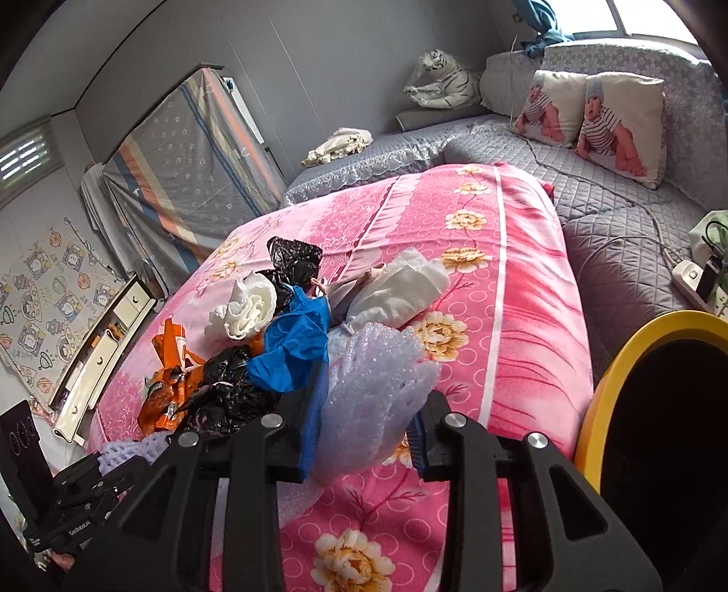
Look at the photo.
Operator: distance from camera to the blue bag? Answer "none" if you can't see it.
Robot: 0.6 ft
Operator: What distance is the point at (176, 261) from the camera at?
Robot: 7.4 ft
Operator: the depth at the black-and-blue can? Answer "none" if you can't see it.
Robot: none
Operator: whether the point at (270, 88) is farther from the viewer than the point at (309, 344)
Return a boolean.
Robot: true
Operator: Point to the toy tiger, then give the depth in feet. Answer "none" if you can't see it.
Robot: none
